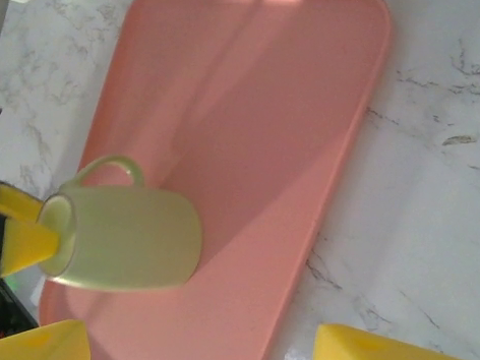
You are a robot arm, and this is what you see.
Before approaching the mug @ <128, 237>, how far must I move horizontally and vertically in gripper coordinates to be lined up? It's 5.0 cm to the left and 7.3 cm down in the gripper's frame.
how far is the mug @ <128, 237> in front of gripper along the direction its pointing 16.3 cm or so.
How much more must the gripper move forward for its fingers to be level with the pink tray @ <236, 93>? 24.4 cm more.
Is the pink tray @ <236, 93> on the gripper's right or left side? Right, no doubt.
